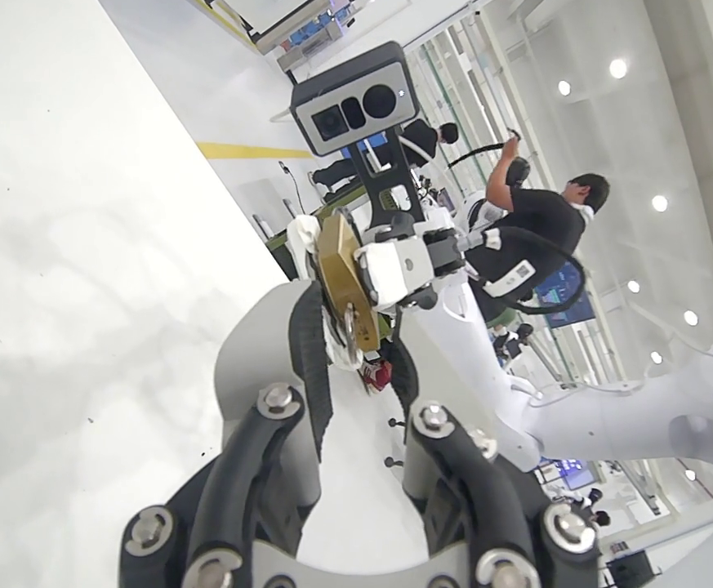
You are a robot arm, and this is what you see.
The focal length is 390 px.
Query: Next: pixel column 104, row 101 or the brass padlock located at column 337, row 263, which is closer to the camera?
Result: The brass padlock located at column 337, row 263 is in front.
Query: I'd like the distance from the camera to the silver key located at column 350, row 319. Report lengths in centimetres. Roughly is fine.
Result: 14 cm from the camera.
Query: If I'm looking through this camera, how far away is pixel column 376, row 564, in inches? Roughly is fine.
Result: It's 64 in away.
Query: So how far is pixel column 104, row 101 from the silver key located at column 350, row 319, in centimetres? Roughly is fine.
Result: Close to 46 cm.
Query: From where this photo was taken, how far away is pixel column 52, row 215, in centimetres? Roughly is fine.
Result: About 30 cm.
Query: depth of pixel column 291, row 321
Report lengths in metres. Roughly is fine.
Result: Its depth is about 0.12 m.
